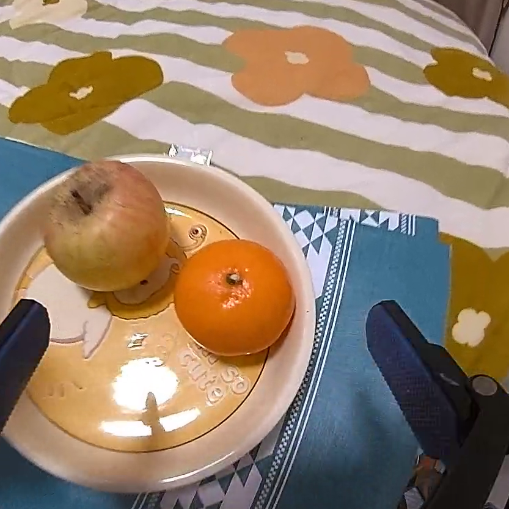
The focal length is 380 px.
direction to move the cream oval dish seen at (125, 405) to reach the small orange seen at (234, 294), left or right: right
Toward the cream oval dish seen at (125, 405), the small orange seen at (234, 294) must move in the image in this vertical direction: down.
